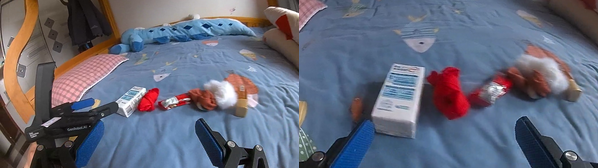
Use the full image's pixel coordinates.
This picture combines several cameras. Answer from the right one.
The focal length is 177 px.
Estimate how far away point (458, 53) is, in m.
0.39
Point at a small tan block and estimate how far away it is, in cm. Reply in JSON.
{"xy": [572, 92], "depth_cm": 27.6}
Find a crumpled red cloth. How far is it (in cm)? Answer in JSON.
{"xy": [450, 96], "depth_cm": 22.2}
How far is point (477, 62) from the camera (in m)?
0.37
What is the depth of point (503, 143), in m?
0.22
